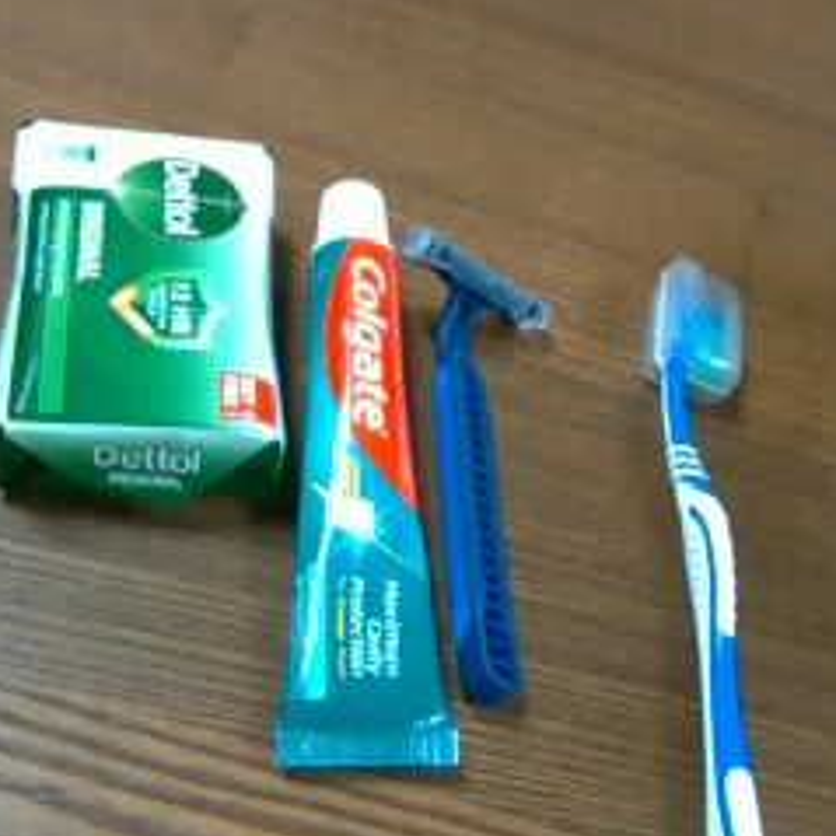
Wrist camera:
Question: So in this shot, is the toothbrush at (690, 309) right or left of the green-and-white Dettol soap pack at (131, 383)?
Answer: Right.

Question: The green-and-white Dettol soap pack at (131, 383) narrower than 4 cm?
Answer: No.

